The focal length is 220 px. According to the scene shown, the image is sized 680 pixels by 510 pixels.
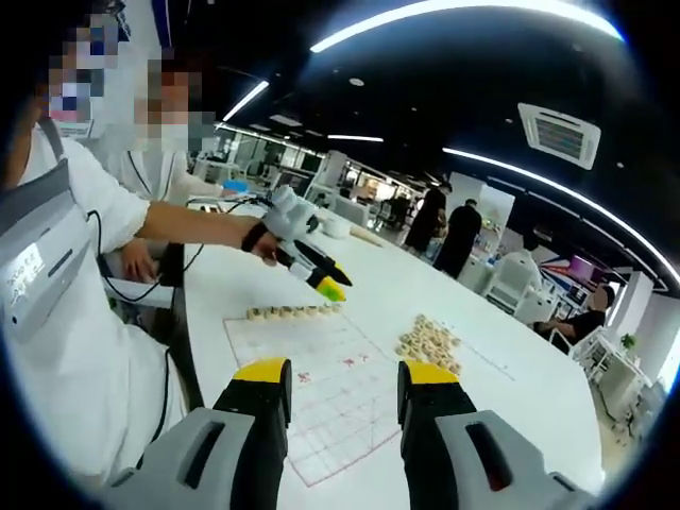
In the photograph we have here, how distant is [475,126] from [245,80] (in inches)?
153.66

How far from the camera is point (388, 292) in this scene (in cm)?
66.8

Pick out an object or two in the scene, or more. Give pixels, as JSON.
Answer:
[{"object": "transparent chessboard", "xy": [319, 404]}]

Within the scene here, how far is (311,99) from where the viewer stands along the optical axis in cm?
351.7

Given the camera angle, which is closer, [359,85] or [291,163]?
[359,85]

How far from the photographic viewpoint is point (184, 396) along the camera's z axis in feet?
0.696

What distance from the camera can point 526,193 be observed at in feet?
12.825

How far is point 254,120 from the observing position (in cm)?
488.8

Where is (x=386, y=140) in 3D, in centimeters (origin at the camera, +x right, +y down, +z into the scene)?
(99.0, -271.5, 469.3)

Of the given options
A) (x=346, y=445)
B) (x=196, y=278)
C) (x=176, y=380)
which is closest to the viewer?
(x=346, y=445)

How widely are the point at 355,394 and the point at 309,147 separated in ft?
18.555

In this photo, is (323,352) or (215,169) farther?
(215,169)

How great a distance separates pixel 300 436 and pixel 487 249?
4100 mm

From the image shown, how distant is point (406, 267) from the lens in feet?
3.373

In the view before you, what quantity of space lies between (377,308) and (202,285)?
0.411 metres

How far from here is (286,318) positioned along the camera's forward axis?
0.397 meters

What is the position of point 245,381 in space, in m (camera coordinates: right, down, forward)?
(-0.041, 0.053, 0.077)

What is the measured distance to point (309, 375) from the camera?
0.289m
